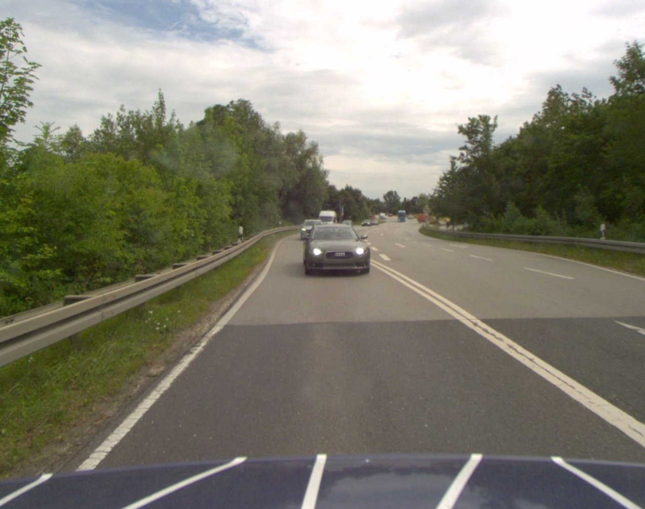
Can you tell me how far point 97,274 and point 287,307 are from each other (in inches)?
170

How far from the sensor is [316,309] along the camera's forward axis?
8834 mm

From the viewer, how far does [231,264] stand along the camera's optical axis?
1515cm

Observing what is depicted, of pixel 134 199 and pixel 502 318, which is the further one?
pixel 134 199

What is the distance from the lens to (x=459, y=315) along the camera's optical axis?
306 inches

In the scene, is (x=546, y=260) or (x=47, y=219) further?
(x=546, y=260)

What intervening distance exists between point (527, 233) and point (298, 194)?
44.9 m

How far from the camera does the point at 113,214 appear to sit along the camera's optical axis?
33.1 ft

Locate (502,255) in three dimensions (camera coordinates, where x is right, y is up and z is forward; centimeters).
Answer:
(811, 1, 2073)

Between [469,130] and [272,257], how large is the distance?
2661cm

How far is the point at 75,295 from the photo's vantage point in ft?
26.0

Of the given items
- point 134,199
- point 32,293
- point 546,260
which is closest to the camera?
point 32,293

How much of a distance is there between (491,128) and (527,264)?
89.9 feet

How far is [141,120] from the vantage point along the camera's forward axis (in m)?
22.0

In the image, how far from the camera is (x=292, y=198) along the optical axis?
64854 mm

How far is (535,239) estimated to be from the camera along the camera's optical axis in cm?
2398

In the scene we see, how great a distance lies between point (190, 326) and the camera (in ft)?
23.7

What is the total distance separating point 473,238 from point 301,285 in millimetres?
25170

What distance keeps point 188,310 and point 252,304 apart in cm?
143

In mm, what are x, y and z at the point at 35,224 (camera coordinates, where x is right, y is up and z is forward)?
(-4562, 479, 7270)

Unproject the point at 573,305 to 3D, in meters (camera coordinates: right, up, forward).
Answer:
(4.58, -0.91, 8.46)

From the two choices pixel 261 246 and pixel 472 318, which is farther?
pixel 261 246

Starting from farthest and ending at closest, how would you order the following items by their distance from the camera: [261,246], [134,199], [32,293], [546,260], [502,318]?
[261,246], [546,260], [134,199], [502,318], [32,293]
